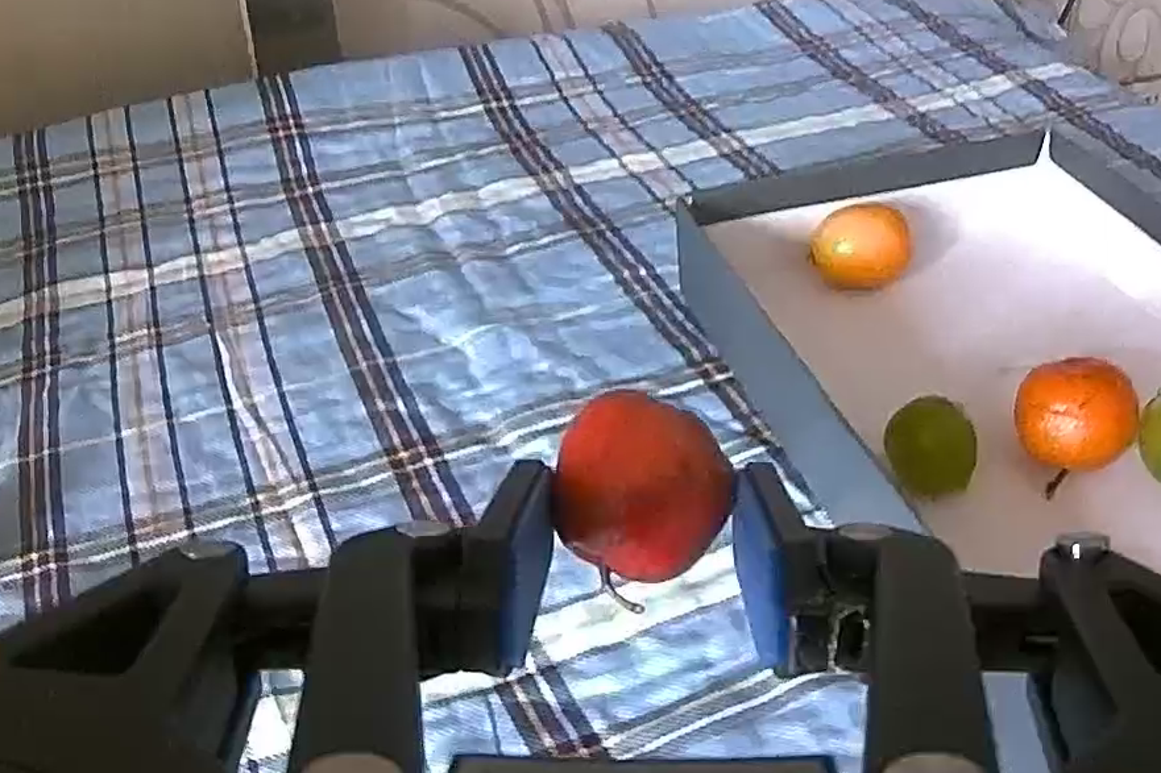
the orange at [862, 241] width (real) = 0.038 m.
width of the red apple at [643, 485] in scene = 0.028 m.
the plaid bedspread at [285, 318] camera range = 0.353 m.
